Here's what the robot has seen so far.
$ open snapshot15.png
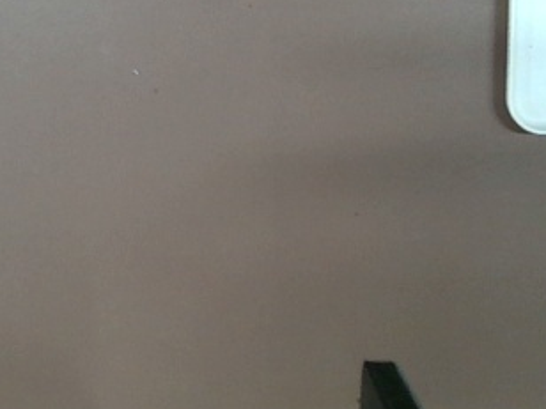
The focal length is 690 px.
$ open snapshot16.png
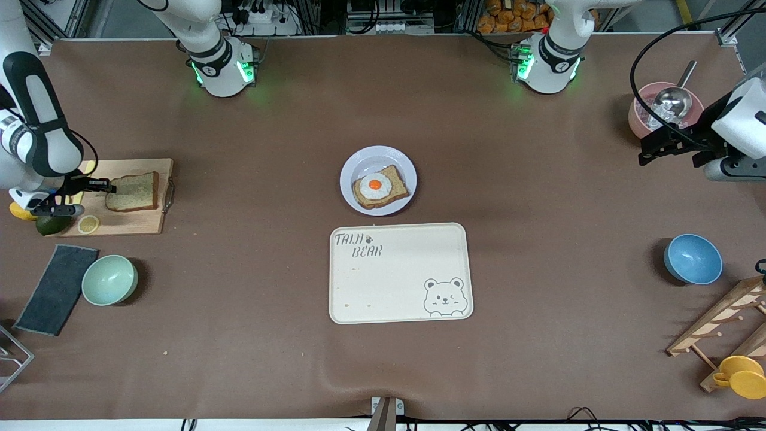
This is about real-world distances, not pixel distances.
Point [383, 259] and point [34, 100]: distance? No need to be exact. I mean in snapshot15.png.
Approximately 34 cm.
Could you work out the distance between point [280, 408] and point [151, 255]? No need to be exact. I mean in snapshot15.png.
Approximately 20 cm.
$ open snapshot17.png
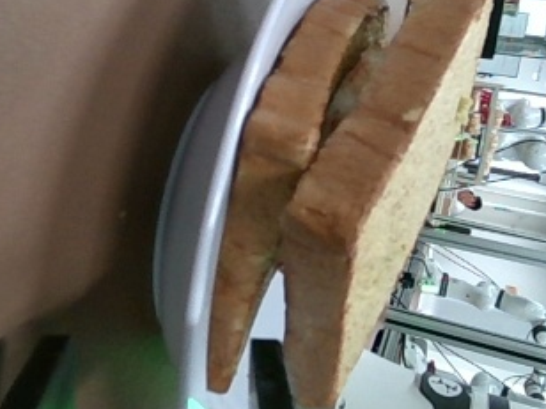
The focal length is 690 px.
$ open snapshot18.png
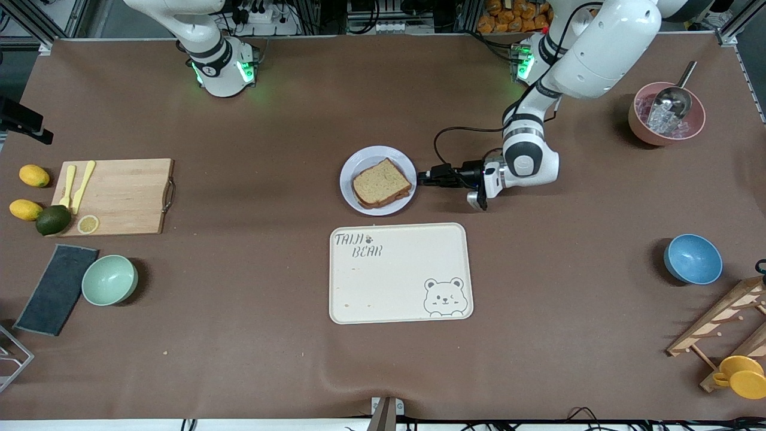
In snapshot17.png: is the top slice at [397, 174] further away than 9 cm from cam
Yes.
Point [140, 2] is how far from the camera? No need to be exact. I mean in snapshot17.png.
Approximately 18 cm.
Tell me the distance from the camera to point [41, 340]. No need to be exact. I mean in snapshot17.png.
Approximately 15 cm.
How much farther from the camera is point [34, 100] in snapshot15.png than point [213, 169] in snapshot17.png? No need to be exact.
38 cm.
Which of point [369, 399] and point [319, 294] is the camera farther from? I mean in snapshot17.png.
Point [369, 399].
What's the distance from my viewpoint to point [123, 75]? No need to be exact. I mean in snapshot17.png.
Approximately 18 cm.
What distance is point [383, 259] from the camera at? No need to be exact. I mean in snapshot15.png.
Approximately 64 cm.
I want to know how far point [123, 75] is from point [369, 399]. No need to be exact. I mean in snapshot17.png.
Approximately 68 cm.
